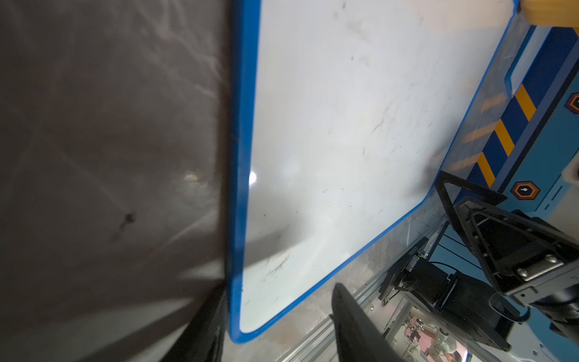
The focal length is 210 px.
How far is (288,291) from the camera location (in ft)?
0.446

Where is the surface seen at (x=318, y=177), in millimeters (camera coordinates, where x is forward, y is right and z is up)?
(98, 13, 2)

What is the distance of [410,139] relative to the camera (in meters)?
0.161

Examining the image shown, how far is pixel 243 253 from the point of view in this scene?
3.53 inches

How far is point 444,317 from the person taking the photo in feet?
1.187

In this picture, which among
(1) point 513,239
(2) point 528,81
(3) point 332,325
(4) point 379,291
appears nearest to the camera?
(1) point 513,239

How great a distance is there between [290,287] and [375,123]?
105mm

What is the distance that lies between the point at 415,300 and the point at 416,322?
0.876 meters

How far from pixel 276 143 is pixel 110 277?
62mm

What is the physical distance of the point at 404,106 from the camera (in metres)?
0.124

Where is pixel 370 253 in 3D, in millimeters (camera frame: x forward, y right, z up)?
(239, 90, -75)

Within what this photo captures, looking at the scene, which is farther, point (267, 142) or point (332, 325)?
point (332, 325)

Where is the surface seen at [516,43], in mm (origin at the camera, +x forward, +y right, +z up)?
(282, 296, 168)

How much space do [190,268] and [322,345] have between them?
262 mm

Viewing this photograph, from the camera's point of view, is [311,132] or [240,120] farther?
[311,132]

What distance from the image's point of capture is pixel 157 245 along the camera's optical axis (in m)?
0.064

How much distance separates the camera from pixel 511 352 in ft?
1.080

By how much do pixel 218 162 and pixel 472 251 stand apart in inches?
10.22

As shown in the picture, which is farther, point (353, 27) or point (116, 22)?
point (353, 27)

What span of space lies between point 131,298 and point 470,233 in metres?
0.270

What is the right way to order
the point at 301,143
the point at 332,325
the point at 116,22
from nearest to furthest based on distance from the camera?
the point at 116,22, the point at 301,143, the point at 332,325

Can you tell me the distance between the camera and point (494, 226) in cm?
20.5

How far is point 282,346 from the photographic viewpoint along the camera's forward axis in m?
0.173
